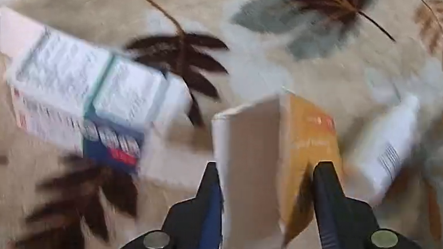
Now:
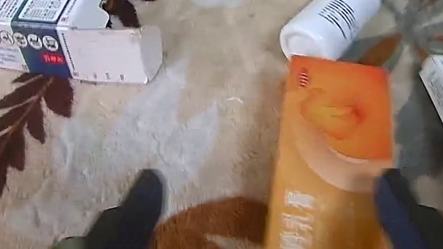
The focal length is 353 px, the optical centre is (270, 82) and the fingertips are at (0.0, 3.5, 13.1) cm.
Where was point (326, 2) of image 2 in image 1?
[379, 145]
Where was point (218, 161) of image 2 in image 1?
out of view
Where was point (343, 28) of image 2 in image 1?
[391, 172]
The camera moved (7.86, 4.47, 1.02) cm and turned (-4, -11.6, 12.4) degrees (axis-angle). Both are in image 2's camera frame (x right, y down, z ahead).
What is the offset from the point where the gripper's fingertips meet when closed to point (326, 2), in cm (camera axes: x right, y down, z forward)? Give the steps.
Same point in image 1: (379, 145)
Lens distortion: small
Corrected for the turn = (379, 145) rotated by (4, 11.6, -12.4) degrees = (472, 90)
Shift in x = 472 − 326 = 146 px
Pixels from centre = 472 − 270 = 202 px
Depth = (focal length × move right − pixels from centre × move ahead) / shift = (353 × 7.86 − 202 × 1.02) / 146 = (2774.58 − 206.04) / 146 = 2568.54 / 146 = 17.6 cm
Right of the camera = (x − centre x) × depth / focal length = (326 − 270) × 17.6 / 353 = 2.8 cm
Down from the camera = (y − centre y) × depth / focal length = (2 − 82) × 17.6 / 353 = -4.0 cm
From the fingertips = (right, down, depth) − fingertips = (2.8, -4.0, 17.6) − (0.0, 3.5, 13.1) = (2.8, -7.5, 4.5) cm
Between the fingers? no
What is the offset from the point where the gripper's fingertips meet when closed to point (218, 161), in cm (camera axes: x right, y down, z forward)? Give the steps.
Same point in image 1: out of view, so can't triangulate
Estimated depth ≈ 14.6 cm
Right of the camera = (x − centre x) × depth / focal length = (218 − 270) × 14.6 / 353 = -2.2 cm
Down from the camera = (y − centre y) × depth / focal length = (161 − 82) × 14.6 / 353 = 3.3 cm
From the fingertips = (right, down, depth) − fingertips = (-2.2, 3.3, 14.6) − (0.0, 3.5, 13.1) = (-2.2, -0.2, 1.5) cm
Between the fingers? no
